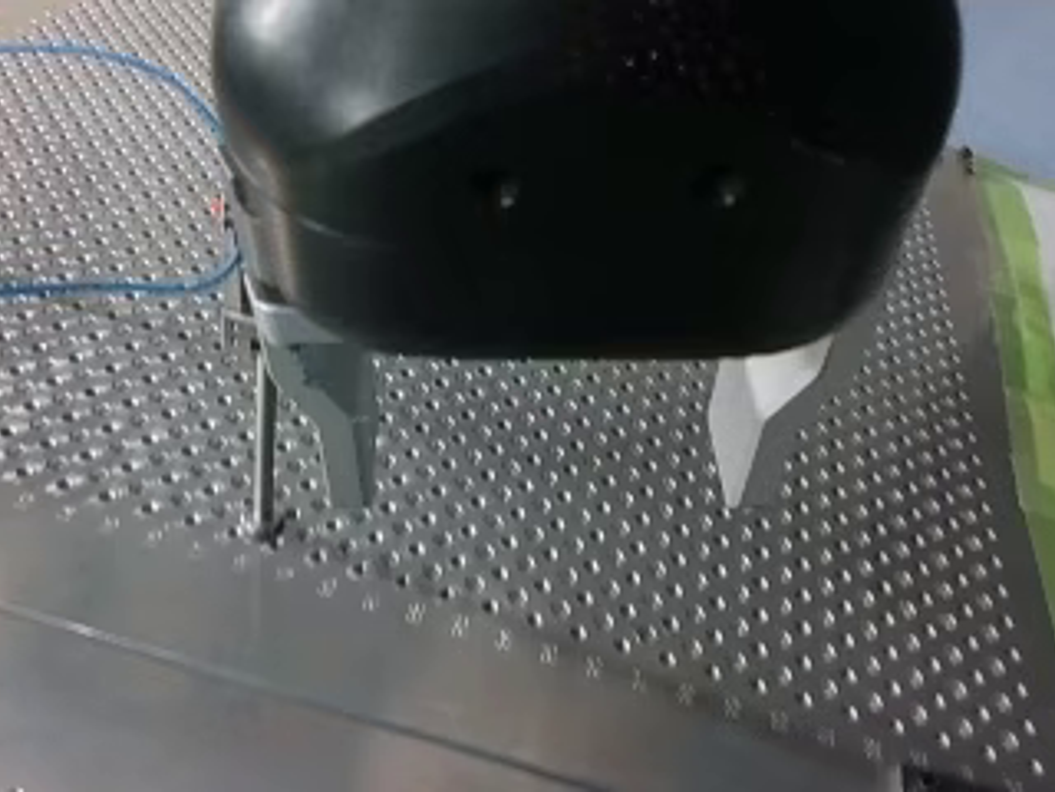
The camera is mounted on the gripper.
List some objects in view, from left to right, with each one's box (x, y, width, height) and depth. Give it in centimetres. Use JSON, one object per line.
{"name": "metal post", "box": [254, 350, 26, 188], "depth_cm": 42.0}
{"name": "black screw", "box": [257, 508, 36, 43], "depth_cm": 45.2}

